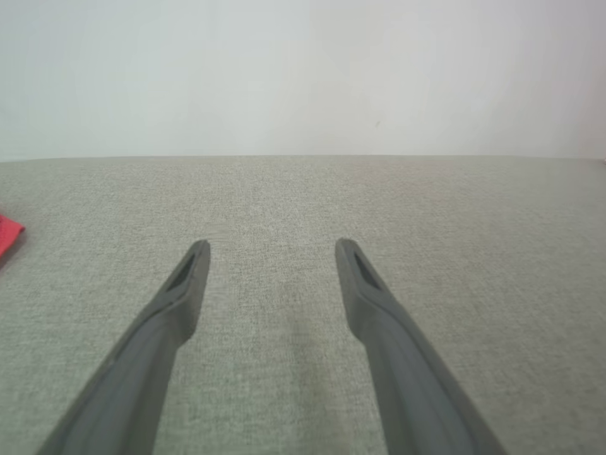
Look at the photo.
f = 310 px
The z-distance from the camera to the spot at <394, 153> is 57 cm.
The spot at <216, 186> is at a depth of 26 cm.
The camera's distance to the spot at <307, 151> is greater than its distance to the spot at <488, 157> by 13 cm.
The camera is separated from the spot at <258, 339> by 14 cm.
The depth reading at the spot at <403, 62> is 49 cm.
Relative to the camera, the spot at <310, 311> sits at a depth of 16 cm.
